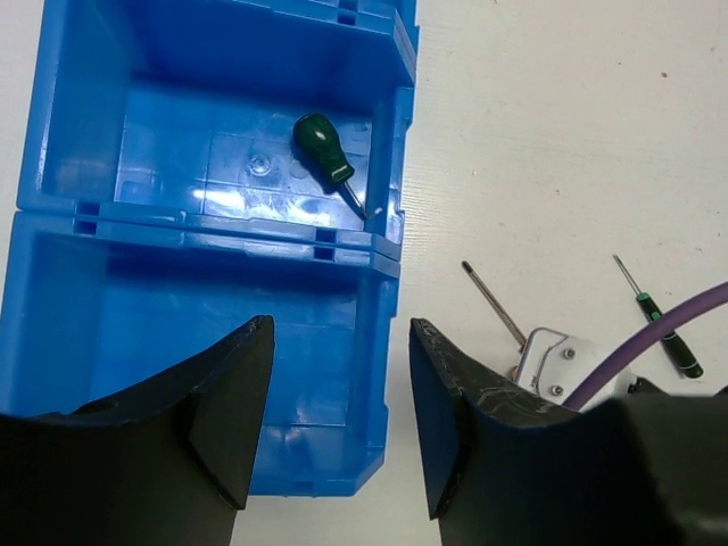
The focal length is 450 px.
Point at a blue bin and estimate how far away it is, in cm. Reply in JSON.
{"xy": [171, 101], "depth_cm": 36.7}
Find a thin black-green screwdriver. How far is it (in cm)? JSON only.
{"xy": [680, 355], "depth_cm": 44.2}
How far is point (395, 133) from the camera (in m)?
0.351
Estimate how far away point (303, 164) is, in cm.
38.8
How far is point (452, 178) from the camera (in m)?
0.415
